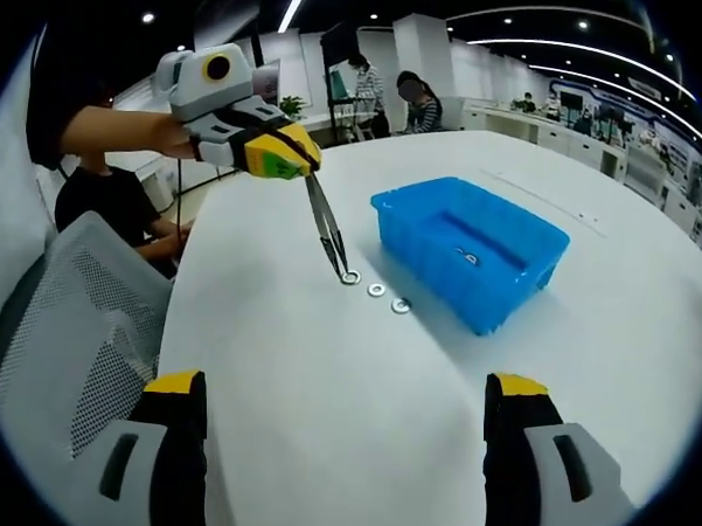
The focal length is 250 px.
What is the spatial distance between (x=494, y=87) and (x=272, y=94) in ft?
18.540

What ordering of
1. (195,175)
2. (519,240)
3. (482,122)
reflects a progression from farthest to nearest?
1. (195,175)
2. (482,122)
3. (519,240)

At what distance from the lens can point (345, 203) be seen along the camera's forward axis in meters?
0.367

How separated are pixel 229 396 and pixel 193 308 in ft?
0.407

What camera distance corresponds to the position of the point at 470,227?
0.878 feet

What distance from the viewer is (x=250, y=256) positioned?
0.942 feet

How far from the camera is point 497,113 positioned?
2216 mm

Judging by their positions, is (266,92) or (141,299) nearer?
(141,299)

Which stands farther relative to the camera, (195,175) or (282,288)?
(195,175)

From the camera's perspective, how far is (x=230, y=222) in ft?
1.247

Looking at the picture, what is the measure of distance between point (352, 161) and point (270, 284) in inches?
17.01

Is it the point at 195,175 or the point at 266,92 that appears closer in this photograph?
the point at 266,92

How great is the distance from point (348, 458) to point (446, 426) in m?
0.060

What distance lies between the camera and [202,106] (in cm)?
15.5

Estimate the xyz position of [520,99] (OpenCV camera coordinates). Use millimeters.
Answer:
(3605, -3474, 3438)

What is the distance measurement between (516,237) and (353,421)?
0.223m

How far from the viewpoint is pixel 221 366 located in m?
0.165

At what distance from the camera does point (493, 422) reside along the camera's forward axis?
0.066 metres

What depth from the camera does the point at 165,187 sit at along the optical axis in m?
3.109

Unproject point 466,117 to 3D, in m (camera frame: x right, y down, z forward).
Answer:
(1.509, -1.899, 2.555)

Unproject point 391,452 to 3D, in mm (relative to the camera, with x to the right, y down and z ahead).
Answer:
(23, 107, 107)

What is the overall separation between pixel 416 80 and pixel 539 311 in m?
2.191

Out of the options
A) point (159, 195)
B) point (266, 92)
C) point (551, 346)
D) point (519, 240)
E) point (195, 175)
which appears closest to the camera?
point (551, 346)
